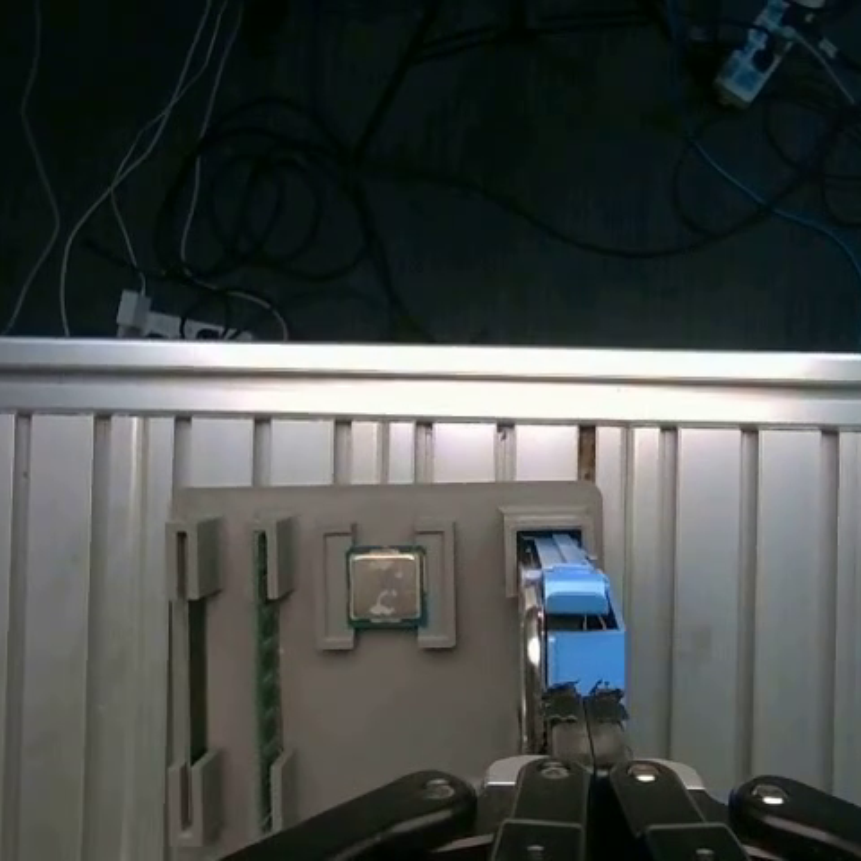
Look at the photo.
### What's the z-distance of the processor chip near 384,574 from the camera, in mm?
326 mm

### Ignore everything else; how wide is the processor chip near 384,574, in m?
0.034 m

